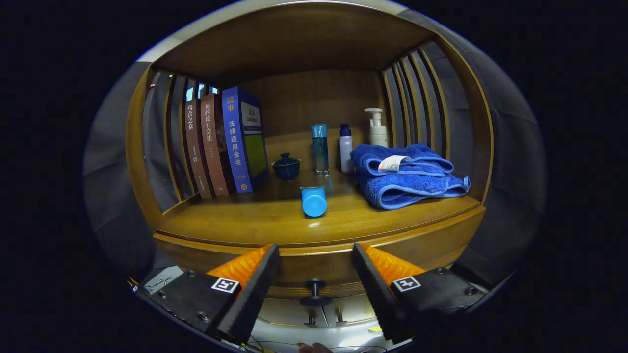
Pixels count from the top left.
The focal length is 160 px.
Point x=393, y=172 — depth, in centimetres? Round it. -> The depth is 21 cm.
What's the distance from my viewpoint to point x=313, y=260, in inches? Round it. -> Looks like 5 in.
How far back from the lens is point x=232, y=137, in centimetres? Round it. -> Somewhere near 31 cm.
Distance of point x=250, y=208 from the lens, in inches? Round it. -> About 10 in.
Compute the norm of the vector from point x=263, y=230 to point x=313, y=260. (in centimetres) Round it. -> It comes to 8 cm.
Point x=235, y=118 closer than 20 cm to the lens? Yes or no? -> No.
